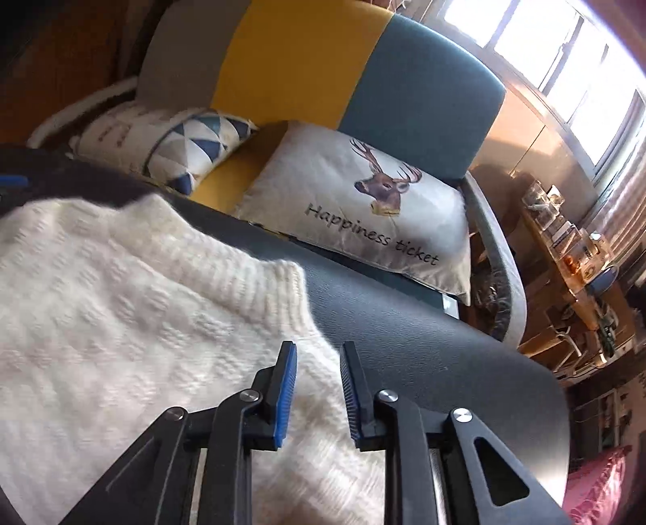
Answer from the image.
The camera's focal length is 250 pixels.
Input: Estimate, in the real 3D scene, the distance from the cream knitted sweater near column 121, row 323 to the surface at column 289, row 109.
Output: 0.625 m.
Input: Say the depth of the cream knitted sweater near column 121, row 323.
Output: 0.122 m.
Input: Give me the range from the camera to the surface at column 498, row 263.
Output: 0.377 m.
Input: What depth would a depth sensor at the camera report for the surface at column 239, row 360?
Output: 0.138 m.
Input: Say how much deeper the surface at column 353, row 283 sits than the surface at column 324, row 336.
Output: 0.040 m.
